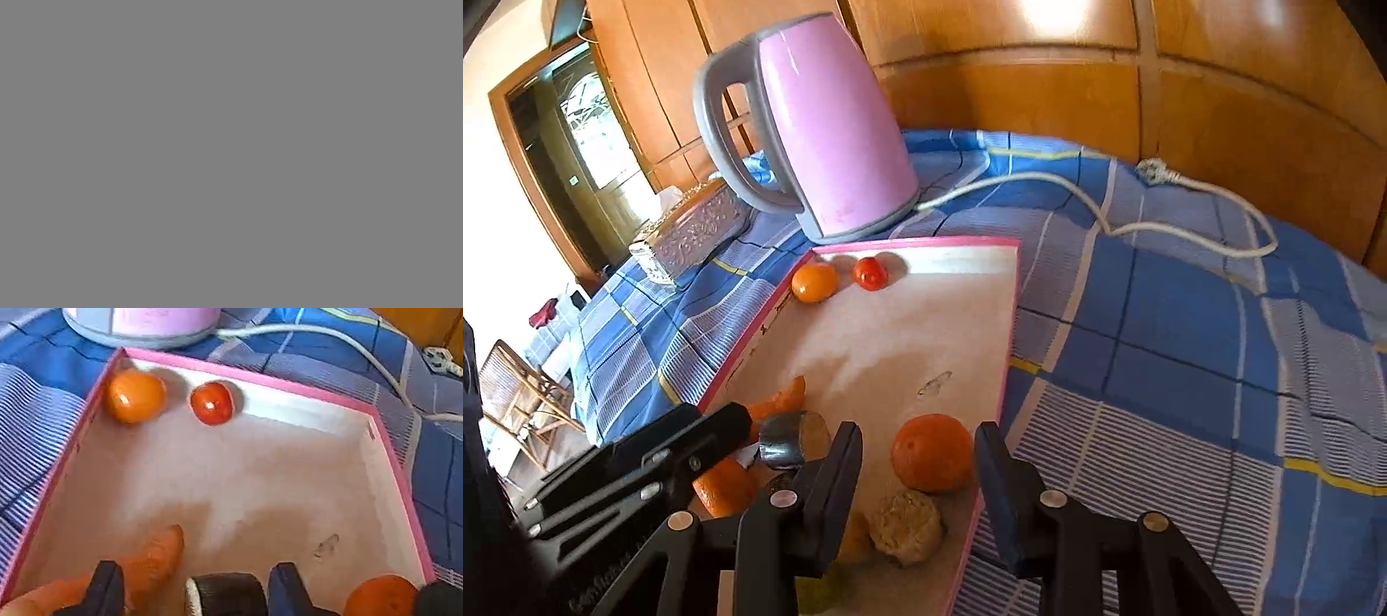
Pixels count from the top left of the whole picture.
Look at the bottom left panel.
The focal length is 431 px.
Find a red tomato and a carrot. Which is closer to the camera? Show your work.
Red tomato: at (212, 403), depth ≈ 26.8 cm
Carrot: at (153, 567), depth ≈ 17.4 cm
Depths: 17.4 < 26.8
Closer to the camera: carrot
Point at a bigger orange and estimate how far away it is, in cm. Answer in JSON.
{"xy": [380, 612], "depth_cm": 16.4}
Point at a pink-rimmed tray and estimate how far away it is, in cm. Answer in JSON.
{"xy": [51, 504], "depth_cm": 18.6}
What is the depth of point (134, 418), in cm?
25.6
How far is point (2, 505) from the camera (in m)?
0.201
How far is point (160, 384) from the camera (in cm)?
25.9
